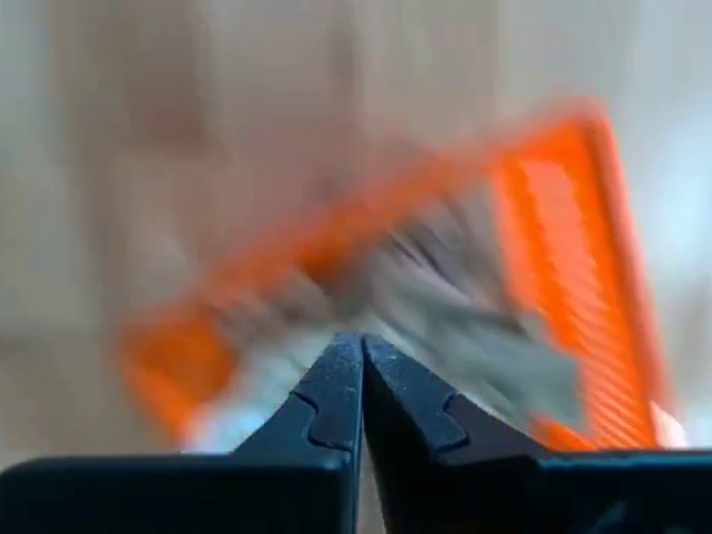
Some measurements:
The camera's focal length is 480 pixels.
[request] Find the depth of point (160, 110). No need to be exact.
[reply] 129 millimetres
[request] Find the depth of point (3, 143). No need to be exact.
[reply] 121 millimetres
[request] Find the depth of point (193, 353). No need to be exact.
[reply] 151 millimetres
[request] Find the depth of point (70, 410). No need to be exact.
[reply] 151 millimetres
